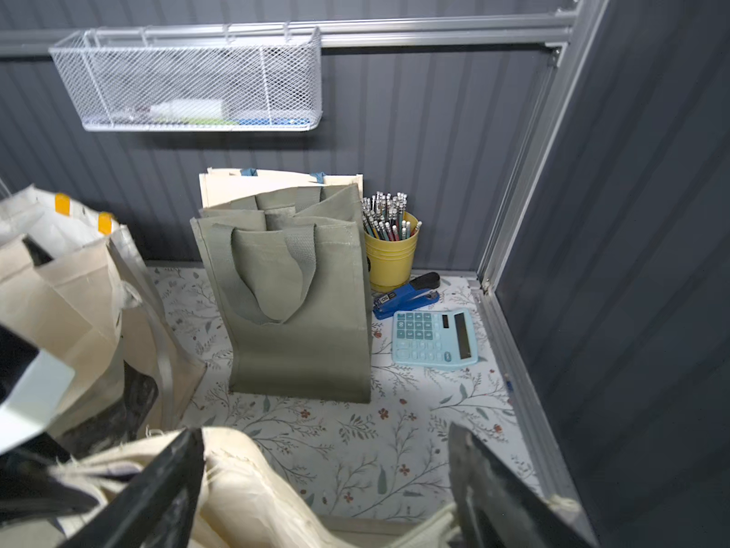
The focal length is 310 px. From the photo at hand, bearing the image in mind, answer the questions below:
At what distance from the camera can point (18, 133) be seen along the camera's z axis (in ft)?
1.82

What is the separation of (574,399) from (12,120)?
45.24 inches

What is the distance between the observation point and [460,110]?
1.840 ft

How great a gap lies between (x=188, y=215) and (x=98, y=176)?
20.4 cm

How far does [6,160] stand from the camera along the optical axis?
58.9cm

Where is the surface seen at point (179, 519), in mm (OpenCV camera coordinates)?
(-45, 55, 70)

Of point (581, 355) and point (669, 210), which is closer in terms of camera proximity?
point (669, 210)

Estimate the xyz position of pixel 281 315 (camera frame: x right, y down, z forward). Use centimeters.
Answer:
(-12.8, 5.8, 45.1)

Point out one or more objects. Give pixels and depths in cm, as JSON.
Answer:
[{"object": "pencil cup", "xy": [392, 251], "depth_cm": 59.6}, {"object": "stapler", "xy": [405, 296], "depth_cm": 65.0}]

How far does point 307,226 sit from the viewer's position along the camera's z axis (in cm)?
36.0

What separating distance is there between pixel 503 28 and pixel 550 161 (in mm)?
224

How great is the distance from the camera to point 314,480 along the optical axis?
43.6 cm

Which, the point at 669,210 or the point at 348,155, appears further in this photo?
the point at 348,155

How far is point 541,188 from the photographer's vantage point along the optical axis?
61.2 centimetres

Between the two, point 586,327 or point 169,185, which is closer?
point 586,327

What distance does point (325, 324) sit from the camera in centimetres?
45.2

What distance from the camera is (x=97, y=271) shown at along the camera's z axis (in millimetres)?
330
